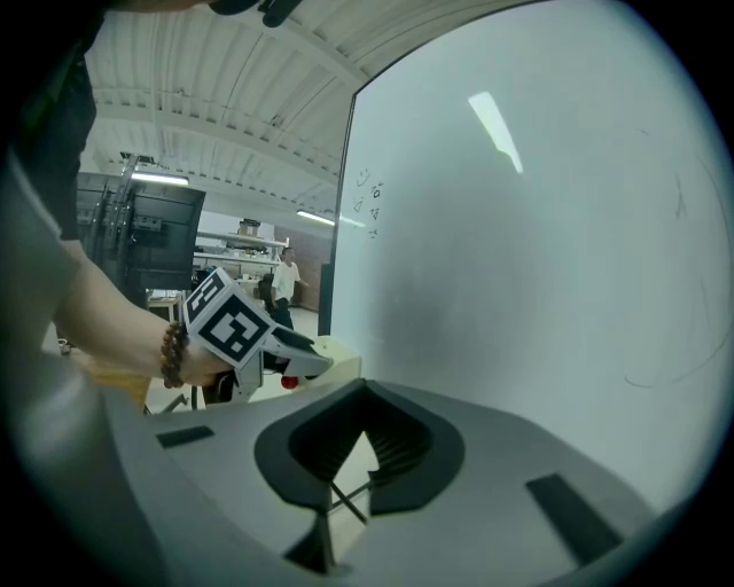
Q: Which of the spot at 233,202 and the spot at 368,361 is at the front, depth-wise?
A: The spot at 368,361
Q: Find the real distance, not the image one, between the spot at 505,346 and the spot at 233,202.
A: 4325 mm
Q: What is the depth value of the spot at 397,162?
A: 247 mm
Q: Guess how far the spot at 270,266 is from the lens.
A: 3438 mm
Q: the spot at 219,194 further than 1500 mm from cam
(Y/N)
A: Y
